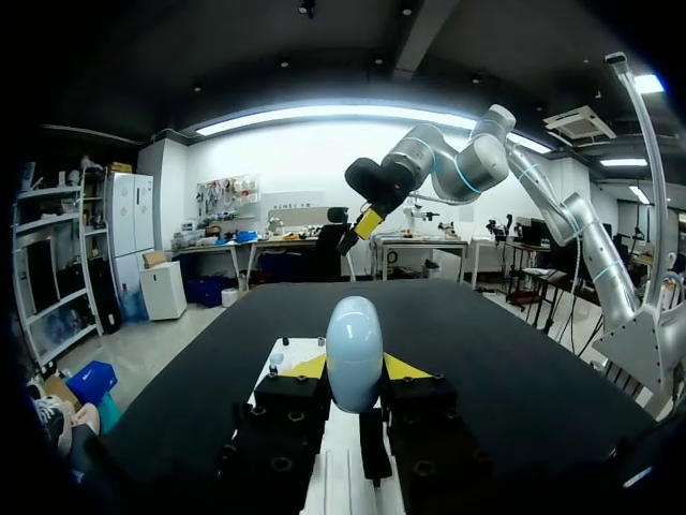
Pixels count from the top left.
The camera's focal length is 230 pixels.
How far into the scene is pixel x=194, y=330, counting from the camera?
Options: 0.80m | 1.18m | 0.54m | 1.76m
1.76m
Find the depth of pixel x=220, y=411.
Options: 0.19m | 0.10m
0.19m
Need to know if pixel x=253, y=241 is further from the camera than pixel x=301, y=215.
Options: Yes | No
No
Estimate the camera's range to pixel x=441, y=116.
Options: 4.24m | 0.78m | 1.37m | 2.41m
2.41m
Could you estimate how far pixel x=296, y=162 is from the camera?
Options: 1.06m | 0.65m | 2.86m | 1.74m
2.86m
